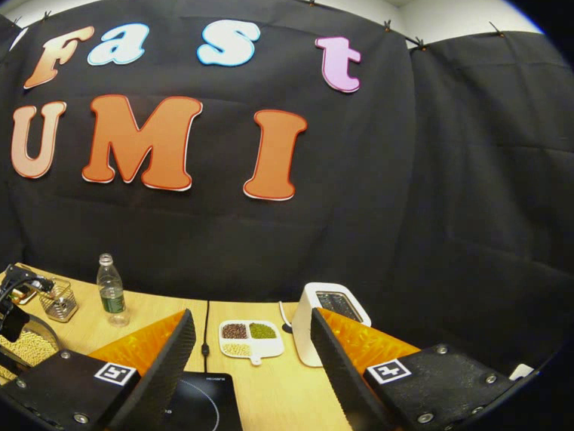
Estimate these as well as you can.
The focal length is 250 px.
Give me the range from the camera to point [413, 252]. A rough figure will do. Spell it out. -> Seventy-one centimetres
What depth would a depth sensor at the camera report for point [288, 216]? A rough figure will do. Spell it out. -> Sixty-three centimetres
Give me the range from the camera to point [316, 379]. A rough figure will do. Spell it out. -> Forty-one centimetres
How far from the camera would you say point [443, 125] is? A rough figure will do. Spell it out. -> Sixty-one centimetres
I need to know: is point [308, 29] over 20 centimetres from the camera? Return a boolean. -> True
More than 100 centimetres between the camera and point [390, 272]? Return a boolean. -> False
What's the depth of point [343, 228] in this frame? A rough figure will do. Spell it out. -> Sixty-nine centimetres
